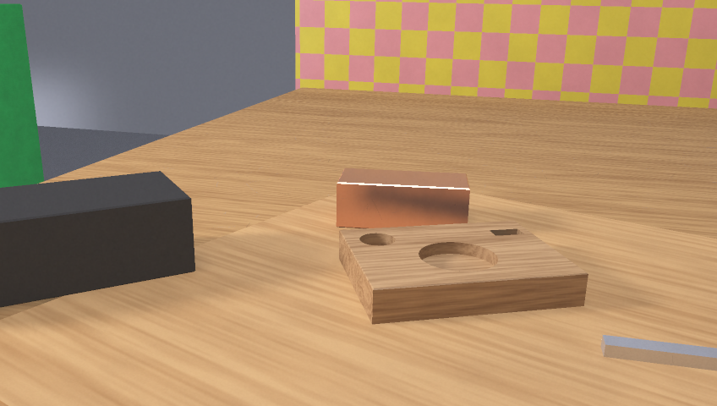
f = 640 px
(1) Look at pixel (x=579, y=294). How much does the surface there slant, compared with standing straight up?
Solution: 0 deg
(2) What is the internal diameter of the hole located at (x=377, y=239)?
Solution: 2.0cm
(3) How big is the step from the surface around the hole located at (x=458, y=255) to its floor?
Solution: 0.7cm
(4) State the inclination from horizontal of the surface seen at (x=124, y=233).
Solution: 90 deg
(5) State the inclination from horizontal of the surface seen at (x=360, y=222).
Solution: 89 deg
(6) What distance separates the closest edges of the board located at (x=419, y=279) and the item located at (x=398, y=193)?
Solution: 2.7cm
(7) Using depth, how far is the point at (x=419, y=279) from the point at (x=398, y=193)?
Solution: 11.8cm
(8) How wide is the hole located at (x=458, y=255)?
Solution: 4.1cm
